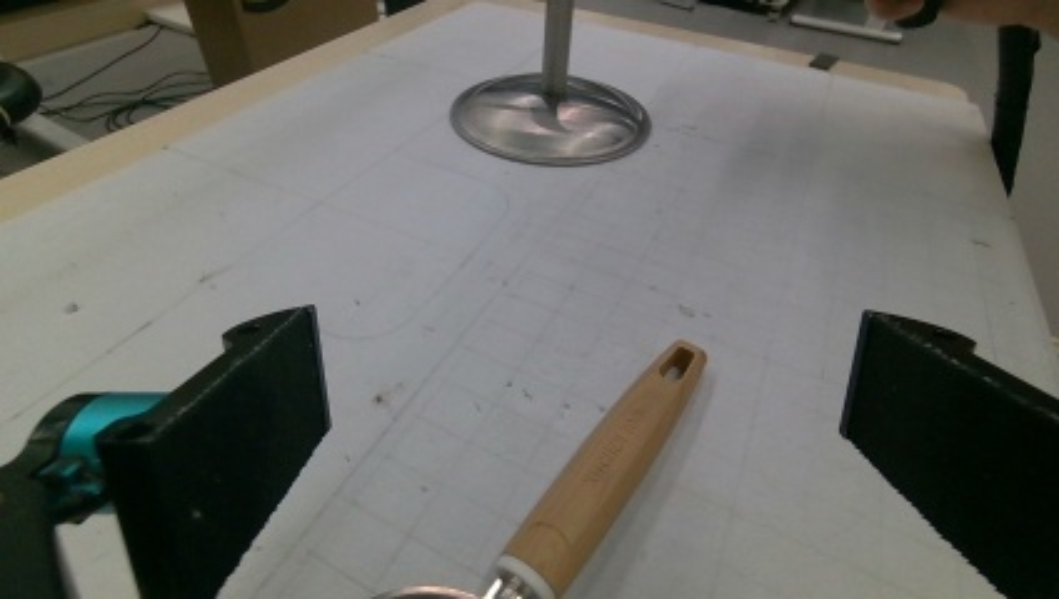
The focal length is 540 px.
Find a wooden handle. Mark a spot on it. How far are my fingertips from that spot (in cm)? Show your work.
Where the fingertips would meet: at (575, 335), depth ≈ 11.4 cm
Wooden handle: at (553, 542), depth ≈ 15.9 cm
Forward = object depth - fingertip depth = 15.9 - 11.4 = 4.5 cm
Right of the fingertips ≈ -0.3 cm
Down from the fingertips ≈ 6.4 cm
Straight-line distance = √(forward² + right² + down²) = √(4.5² + (-0.3)² + 6.4²) = 7.8 cm
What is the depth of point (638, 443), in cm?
18.8
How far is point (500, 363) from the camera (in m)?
0.233
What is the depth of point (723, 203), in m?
0.332
